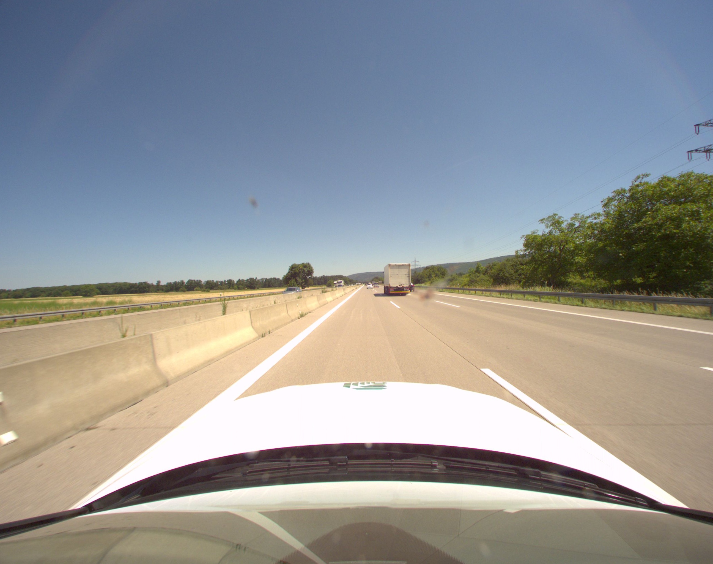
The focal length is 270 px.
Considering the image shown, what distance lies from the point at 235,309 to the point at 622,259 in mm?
26383

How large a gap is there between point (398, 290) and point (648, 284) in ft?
67.6

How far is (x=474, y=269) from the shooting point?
2222 inches

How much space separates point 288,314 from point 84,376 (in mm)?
8098

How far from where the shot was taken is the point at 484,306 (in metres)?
16.2

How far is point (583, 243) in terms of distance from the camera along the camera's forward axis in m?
25.0

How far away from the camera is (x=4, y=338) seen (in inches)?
162

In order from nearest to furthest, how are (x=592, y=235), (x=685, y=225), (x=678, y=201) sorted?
(x=685, y=225)
(x=678, y=201)
(x=592, y=235)

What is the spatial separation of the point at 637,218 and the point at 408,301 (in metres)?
18.1

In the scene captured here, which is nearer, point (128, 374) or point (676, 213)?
point (128, 374)

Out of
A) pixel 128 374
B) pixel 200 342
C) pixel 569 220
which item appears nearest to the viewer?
pixel 128 374

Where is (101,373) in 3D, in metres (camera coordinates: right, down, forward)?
(-3.29, 1.16, 3.37)

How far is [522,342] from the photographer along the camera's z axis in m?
6.58

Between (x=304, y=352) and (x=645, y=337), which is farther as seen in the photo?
(x=645, y=337)

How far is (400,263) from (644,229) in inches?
774

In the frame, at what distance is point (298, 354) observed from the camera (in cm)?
587

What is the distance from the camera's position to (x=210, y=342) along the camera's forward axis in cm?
561

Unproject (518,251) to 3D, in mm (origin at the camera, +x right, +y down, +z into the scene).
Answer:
(19768, -3657, 33547)

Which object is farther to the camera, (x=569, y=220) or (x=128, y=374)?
(x=569, y=220)

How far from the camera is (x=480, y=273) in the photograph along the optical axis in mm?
55988

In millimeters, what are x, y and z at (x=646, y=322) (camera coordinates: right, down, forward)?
(9995, 1453, 9354)

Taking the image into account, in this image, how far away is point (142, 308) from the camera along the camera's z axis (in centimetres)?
2980

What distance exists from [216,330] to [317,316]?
7194 mm
